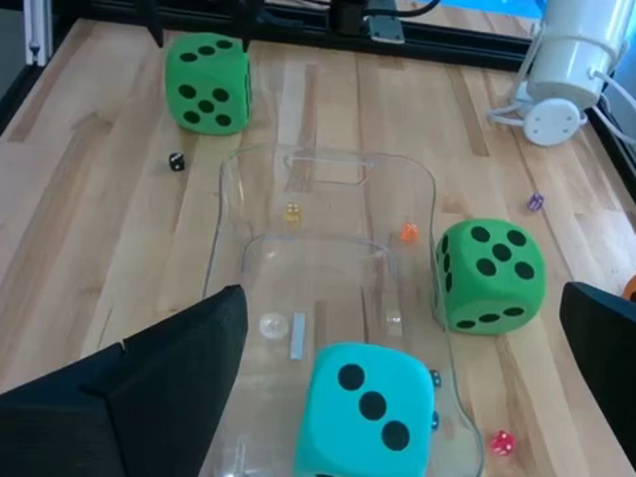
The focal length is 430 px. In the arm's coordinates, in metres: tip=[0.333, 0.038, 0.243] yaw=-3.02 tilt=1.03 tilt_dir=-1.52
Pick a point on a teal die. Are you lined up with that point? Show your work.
Teal die: at (366, 411)
Spot straight below the gripper: (356, 457)
Offset right in the image ≈ 0.005 m
Offset up in the image ≈ 0.026 m
Image right, in the arm's axes = (cos(yaw), sin(yaw)) = (cos(-3.02), sin(-3.02)) = (-0.993, -0.121)
Image up, in the arm's axes = (-sin(yaw), cos(yaw)) = (0.121, -0.993)
Move = offset right × image right + offset up × image up = 0.005 × (-0.993, -0.121) + 0.026 × (0.121, -0.993) = (-0.002, -0.026) m
Goal = tip + move = (0.333, 0.038) + (-0.002, -0.026) = (0.331, 0.012) m
Distance to move = √((-0.002)² + (-0.026)²) = 0.026 m
Lined up (within 0.02 m)? 0.026 ≥ 0.02, so no
